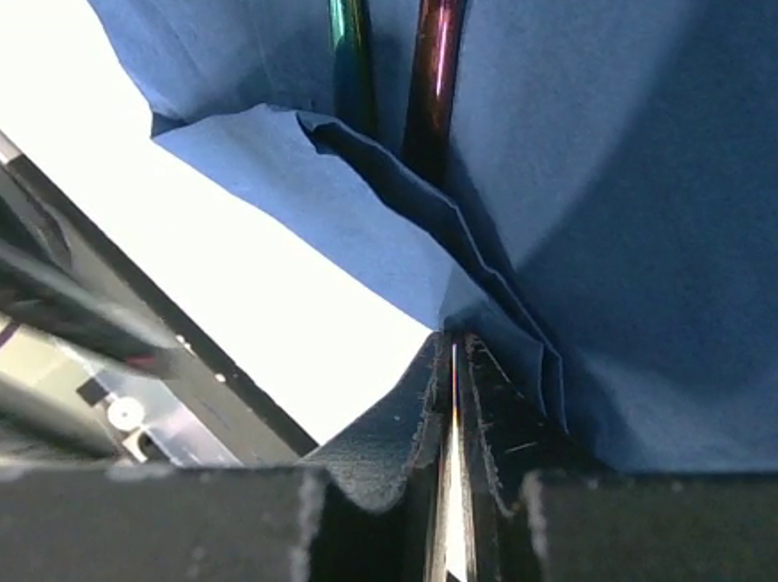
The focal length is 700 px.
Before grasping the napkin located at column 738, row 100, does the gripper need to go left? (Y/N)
N
